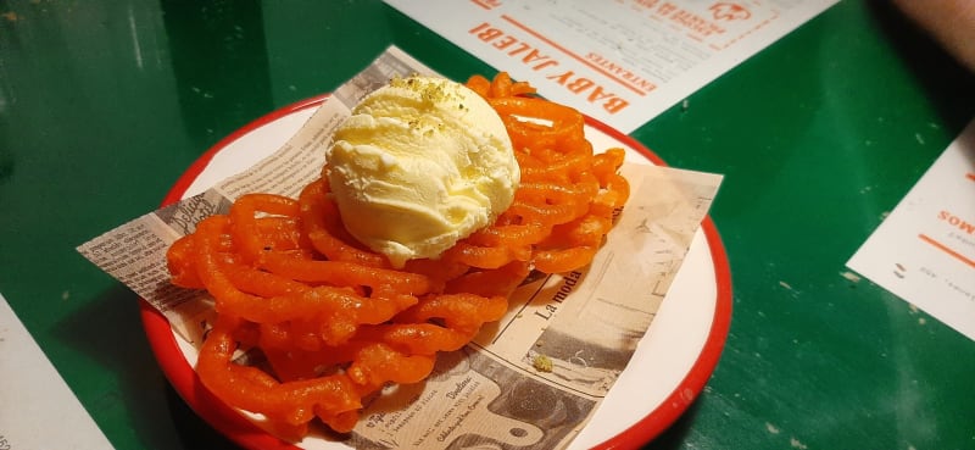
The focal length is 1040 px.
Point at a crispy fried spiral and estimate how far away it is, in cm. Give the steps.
Location: (375, 303)
Edges: (196, 365), (620, 164)
Size in pixels = sqrt((620 - 196)^2 + (365 - 164)^2) = 469 px
Physical size: about 15.3 cm
Distance from the camera = focal length * physical size / size in pixels = 1040 * 15.3 / 469 = 33.9 cm
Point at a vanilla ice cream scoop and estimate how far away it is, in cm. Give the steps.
Location: (421, 168)
Edges: (340, 212), (501, 122)
Size in pixels = sqrt((501 - 340)^2 + (212 - 122)^2) = 184 px
Physical size: about 6.0 cm
Distance from the camera = focal length * physical size / size in pixels = 1040 * 6.0 / 184 = 33.9 cm
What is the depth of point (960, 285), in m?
0.434
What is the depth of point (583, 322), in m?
0.360
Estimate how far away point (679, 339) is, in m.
0.344
